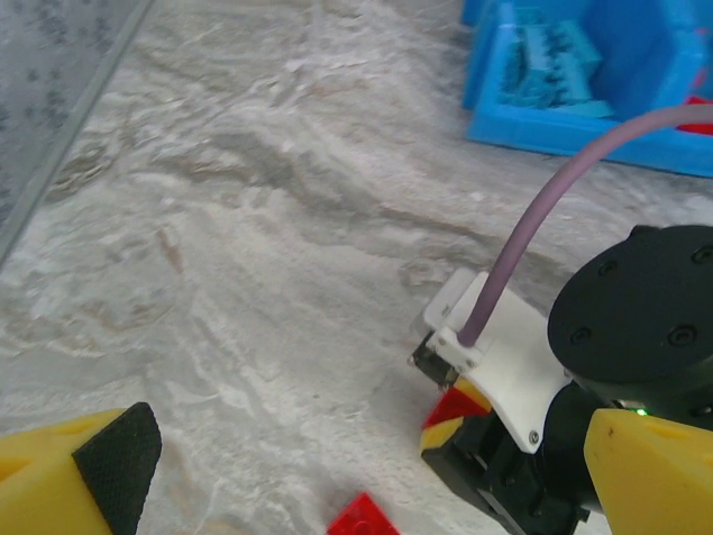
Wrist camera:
In terms of distance to the camera, which is greater: the point at column 249, row 166 or the point at column 668, row 462?
(a) the point at column 249, row 166
(b) the point at column 668, row 462
Answer: a
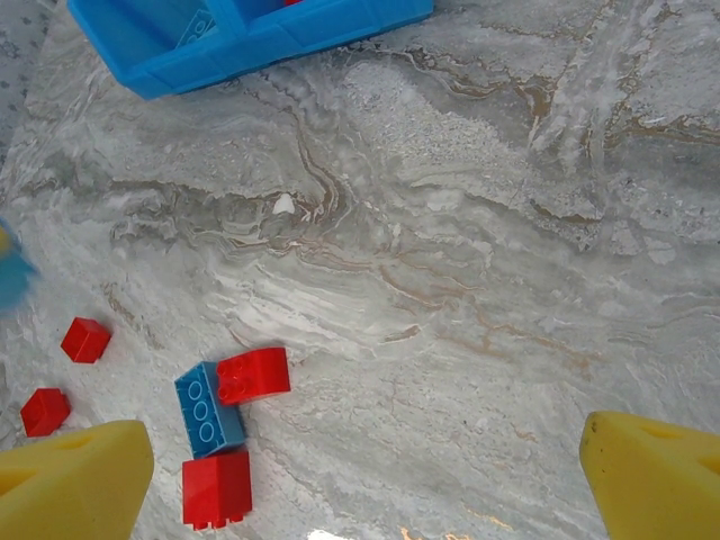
In terms of distance to the camera, which is greater: the point at column 683, row 307 or the point at column 588, row 99?
(a) the point at column 588, row 99
(b) the point at column 683, row 307
Answer: a
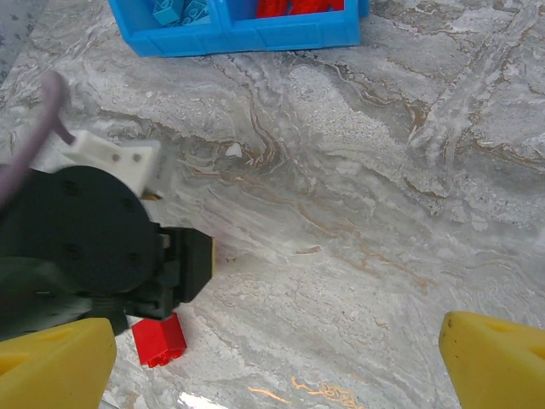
In terms of distance to the camera, which is greater: the point at column 185, row 240 or the point at column 385, row 48?
(a) the point at column 185, row 240
(b) the point at column 385, row 48
Answer: b
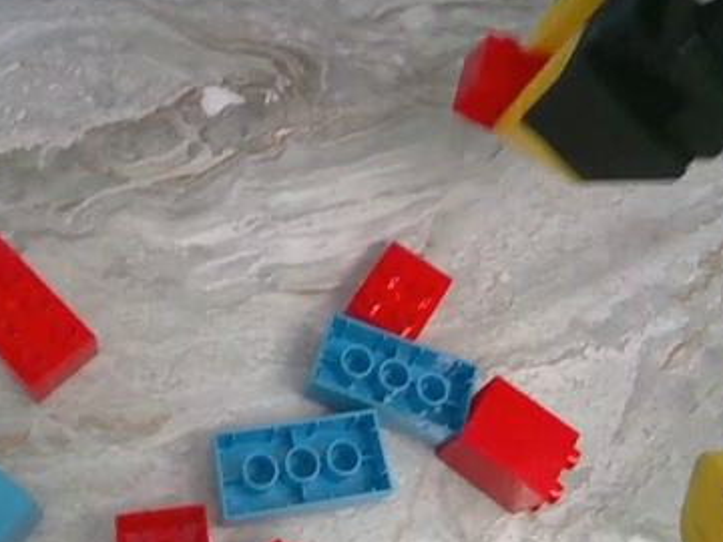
In terms of distance to the camera, which is greater: the point at column 517, row 5 or the point at column 392, row 183?
(a) the point at column 517, row 5
(b) the point at column 392, row 183
Answer: a
